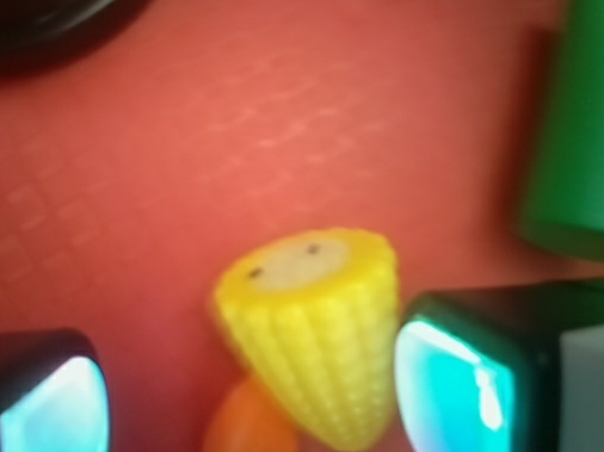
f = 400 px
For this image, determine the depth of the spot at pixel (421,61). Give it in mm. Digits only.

100

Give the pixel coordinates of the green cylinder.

(592,137)

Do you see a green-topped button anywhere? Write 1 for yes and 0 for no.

0

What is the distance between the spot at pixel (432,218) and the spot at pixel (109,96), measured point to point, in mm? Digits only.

80

